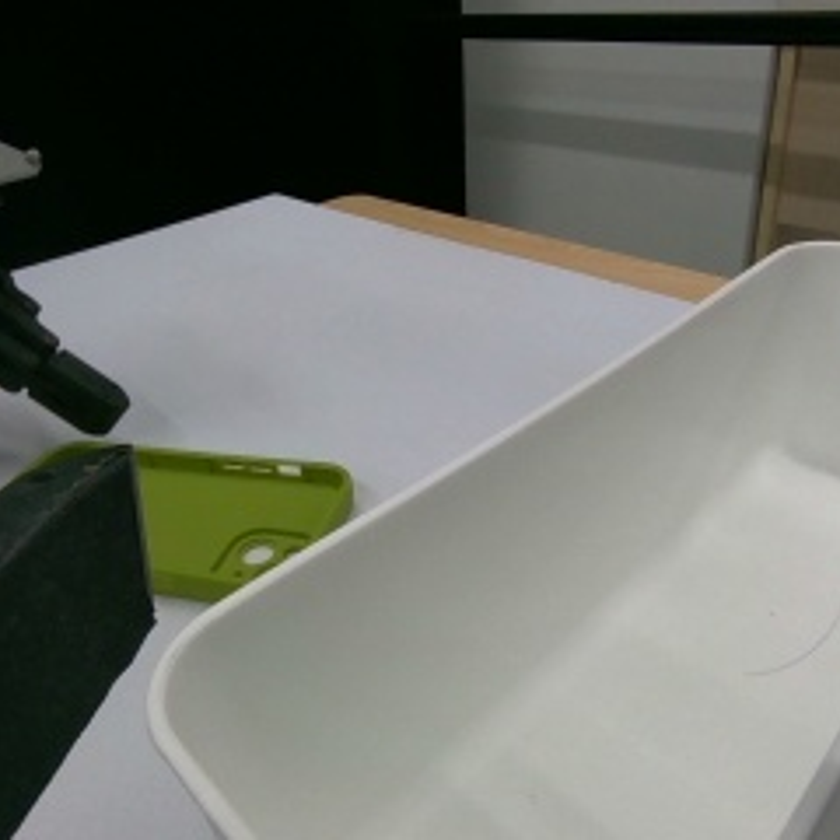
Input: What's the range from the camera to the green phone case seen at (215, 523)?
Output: 312mm
